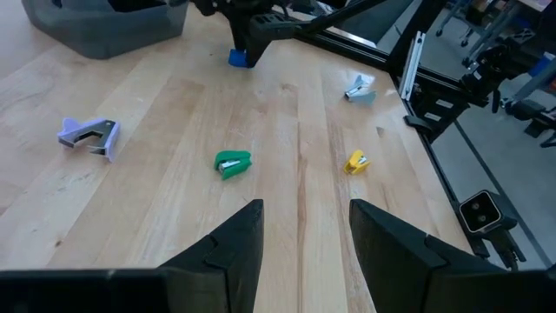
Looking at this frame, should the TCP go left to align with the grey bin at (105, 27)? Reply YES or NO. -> YES
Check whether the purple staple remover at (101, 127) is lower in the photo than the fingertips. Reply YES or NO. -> NO
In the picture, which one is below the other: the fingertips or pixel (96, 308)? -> pixel (96, 308)
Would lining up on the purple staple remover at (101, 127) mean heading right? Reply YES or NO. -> NO
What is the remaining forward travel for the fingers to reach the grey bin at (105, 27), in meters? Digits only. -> 0.279
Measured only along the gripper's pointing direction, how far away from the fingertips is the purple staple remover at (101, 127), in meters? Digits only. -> 0.170
